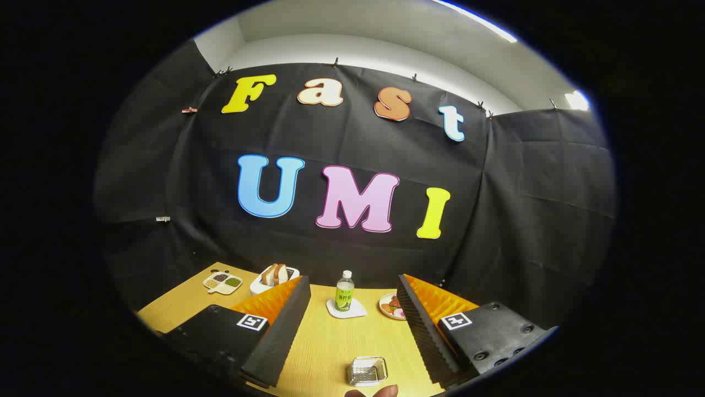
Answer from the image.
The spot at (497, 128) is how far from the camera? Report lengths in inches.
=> 35.6
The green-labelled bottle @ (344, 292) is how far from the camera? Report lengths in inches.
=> 21.5
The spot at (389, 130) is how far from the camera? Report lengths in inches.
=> 32.7
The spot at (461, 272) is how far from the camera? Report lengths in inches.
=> 38.4
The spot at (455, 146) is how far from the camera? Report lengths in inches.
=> 35.3
